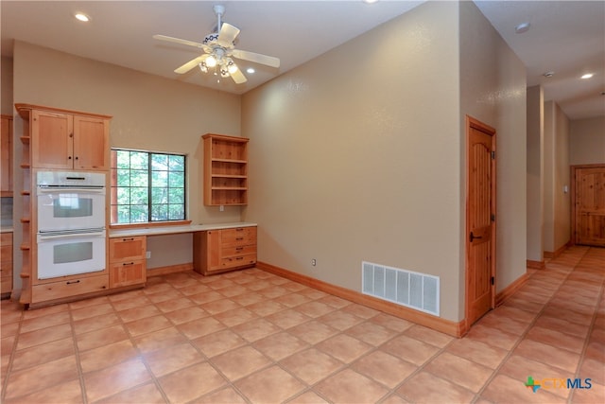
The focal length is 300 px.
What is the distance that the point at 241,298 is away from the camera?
4.01m

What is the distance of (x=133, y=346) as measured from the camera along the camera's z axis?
8.98 ft

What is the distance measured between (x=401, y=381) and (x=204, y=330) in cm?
194

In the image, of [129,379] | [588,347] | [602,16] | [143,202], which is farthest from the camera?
[143,202]

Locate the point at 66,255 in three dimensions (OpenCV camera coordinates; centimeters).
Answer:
(-300, 69, 378)

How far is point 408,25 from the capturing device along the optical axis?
3.28m

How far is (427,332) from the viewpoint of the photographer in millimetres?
3014

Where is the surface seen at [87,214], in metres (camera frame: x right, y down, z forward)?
(-2.82, 0.16, 3.90)

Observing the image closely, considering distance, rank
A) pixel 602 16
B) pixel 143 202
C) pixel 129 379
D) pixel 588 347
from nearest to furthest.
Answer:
pixel 129 379 → pixel 588 347 → pixel 602 16 → pixel 143 202

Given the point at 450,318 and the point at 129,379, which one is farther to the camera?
the point at 450,318

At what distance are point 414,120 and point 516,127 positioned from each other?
84.3 inches

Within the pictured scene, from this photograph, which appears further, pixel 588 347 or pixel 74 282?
pixel 74 282

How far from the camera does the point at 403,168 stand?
3.38m

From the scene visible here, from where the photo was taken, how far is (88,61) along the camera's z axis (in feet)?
14.6

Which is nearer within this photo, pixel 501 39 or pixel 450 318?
pixel 450 318

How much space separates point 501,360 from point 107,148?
5.09 m

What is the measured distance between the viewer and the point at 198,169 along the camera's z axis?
18.3 feet

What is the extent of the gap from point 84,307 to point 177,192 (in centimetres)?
238

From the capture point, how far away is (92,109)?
4516mm

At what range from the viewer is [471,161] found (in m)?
3.09

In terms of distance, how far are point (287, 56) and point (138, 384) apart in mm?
4290

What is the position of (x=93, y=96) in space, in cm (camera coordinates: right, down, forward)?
(-318, -161, 452)

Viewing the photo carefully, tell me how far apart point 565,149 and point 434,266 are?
729 cm
